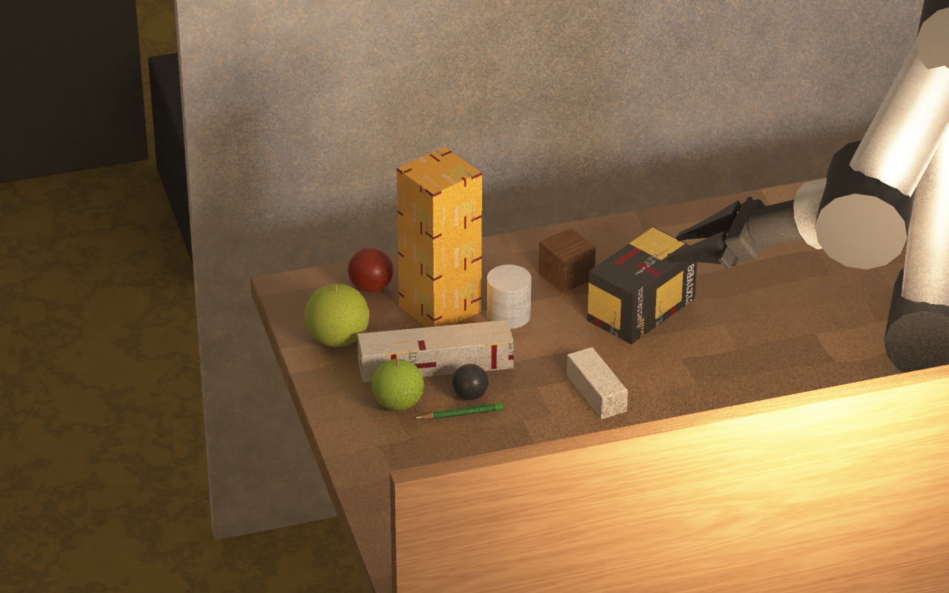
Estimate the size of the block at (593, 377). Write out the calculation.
Physical size ≈ 9.7 cm
Edges: (573, 352), (621, 413)
Size in pixels = √((621 − 573)² + (413 − 352)²) = 78 px
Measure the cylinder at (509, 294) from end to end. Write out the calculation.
Physical size ≈ 7.2 cm
Edges: (509, 264), (509, 323)
Size in pixels = 323 − 264 = 59 px
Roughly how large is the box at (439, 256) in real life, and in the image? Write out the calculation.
Physical size ≈ 21.8 cm
Edges: (439, 149), (439, 325)
Size in pixels = 325 − 149 = 176 px
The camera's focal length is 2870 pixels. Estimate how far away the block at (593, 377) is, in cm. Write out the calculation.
Depth = focal length × physical size ÷ size in pixels = 2870 × 9.7 ÷ 78 = 356.9 cm
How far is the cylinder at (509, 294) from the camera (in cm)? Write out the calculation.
Depth = focal length × physical size ÷ size in pixels = 2870 × 7.2 ÷ 59 = 350.2 cm
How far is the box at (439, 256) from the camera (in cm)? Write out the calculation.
Depth = focal length × physical size ÷ size in pixels = 2870 × 21.8 ÷ 176 = 355.5 cm
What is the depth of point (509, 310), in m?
3.487
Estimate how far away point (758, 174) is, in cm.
417.1
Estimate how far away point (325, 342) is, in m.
3.448
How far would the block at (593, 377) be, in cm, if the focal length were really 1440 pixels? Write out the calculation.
Depth = focal length × physical size ÷ size in pixels = 1440 × 9.7 ÷ 78 = 179.1 cm
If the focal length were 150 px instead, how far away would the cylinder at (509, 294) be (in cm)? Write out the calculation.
Depth = focal length × physical size ÷ size in pixels = 150 × 7.2 ÷ 59 = 18.3 cm
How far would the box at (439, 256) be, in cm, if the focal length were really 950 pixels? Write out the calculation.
Depth = focal length × physical size ÷ size in pixels = 950 × 21.8 ÷ 176 = 117.7 cm
